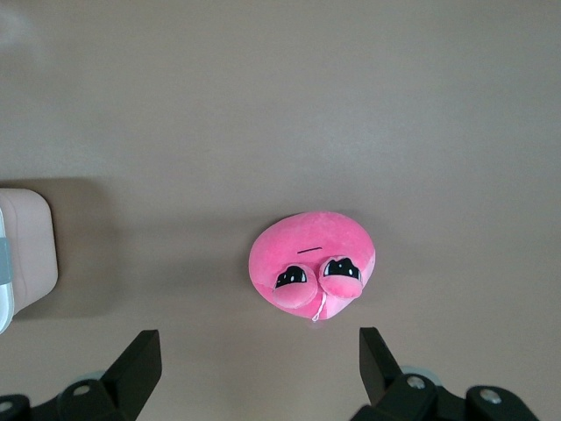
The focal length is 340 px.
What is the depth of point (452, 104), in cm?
55.1
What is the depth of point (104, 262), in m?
0.614
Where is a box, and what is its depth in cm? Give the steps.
Pixel: (26, 246)
Opposite edges: (28, 189), (28, 305)
Size in the image = 305 - 189 = 116 px
Physical size: about 19.2 cm
Distance = focal length * physical size / size in the image = 340 * 19.2 / 116 = 56.3 cm
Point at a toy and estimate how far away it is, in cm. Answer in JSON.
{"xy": [311, 258], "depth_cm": 45.4}
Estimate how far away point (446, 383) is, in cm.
60.6
